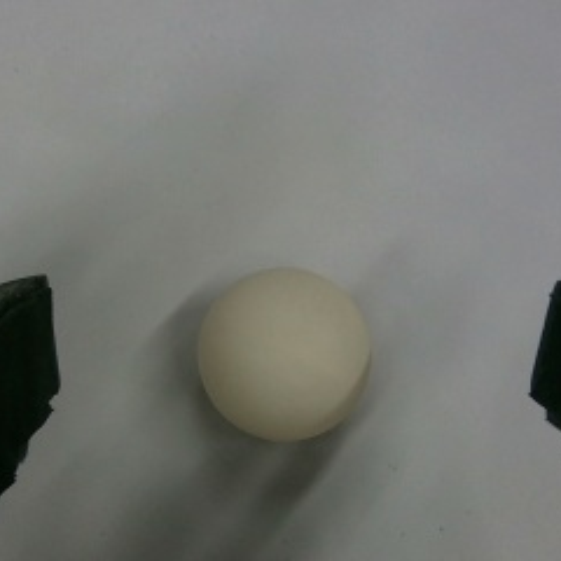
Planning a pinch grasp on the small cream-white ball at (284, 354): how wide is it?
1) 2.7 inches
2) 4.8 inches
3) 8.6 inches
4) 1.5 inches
4
